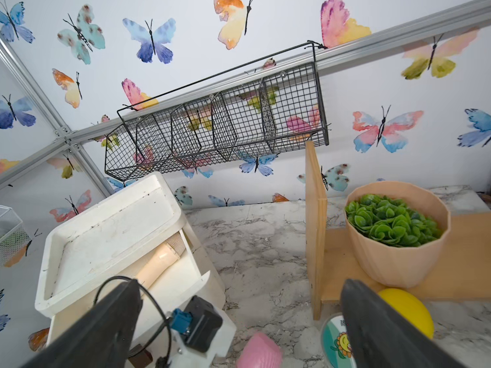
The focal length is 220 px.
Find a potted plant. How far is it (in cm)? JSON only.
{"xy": [399, 225], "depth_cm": 31.8}
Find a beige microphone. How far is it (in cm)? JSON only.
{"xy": [168, 252], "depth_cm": 42.8}
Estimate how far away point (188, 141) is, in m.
0.68
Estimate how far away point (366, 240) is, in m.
0.32
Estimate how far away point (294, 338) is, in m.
0.43
